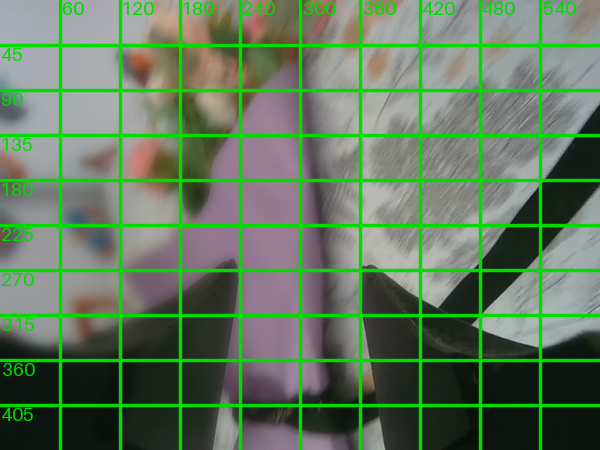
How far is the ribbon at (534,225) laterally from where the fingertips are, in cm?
14 cm right
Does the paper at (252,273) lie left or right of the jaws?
Left
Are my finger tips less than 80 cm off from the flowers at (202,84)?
Yes
